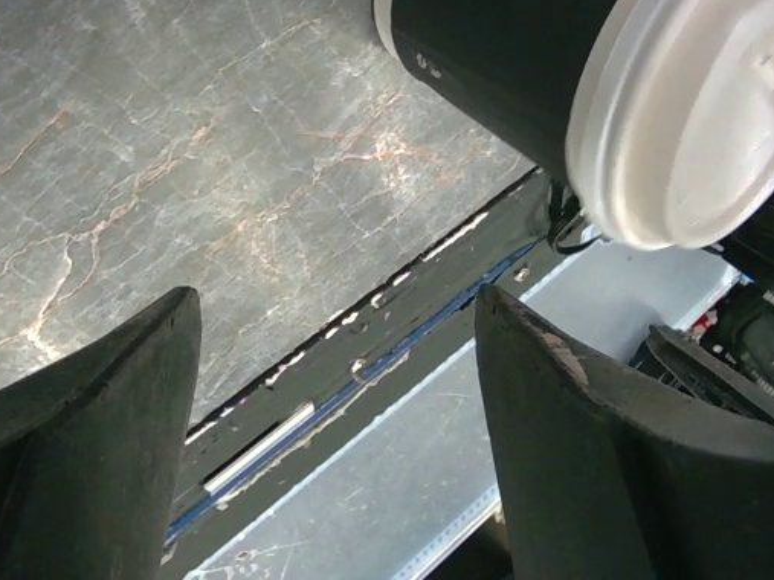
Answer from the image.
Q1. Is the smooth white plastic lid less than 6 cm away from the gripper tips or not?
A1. No.

